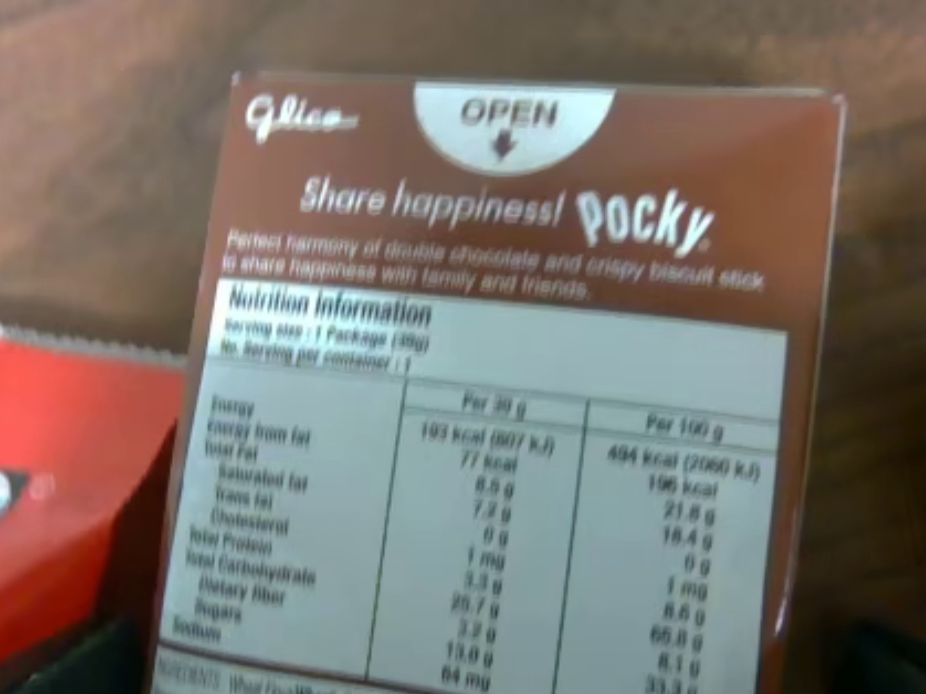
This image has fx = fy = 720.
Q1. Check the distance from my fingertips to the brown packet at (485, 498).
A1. about 3.0 centimeters

